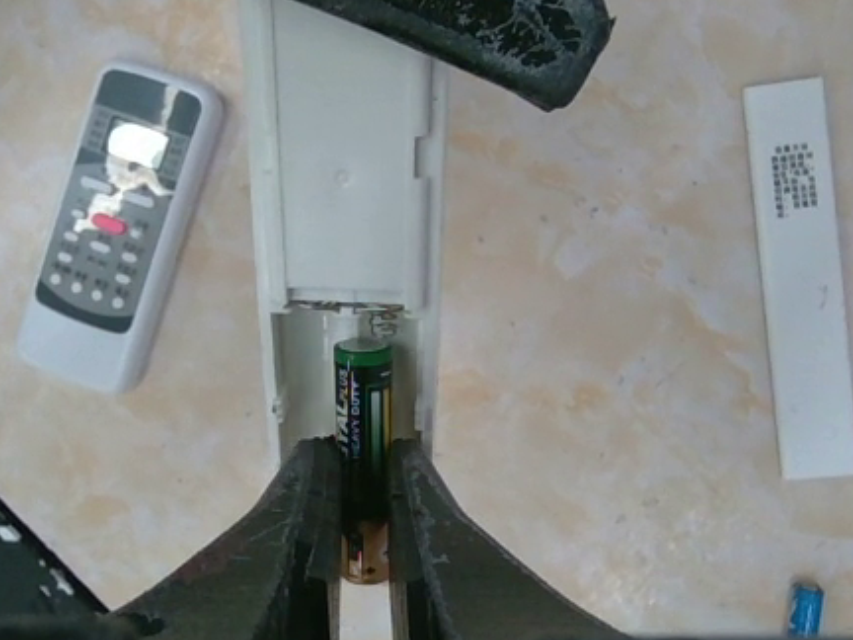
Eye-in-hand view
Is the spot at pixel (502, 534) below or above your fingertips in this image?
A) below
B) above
A
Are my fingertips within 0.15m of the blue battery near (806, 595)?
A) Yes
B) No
B
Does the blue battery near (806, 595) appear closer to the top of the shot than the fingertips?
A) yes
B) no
B
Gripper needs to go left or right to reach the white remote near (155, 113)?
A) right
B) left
B
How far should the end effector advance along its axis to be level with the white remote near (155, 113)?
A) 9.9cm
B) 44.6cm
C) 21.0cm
C
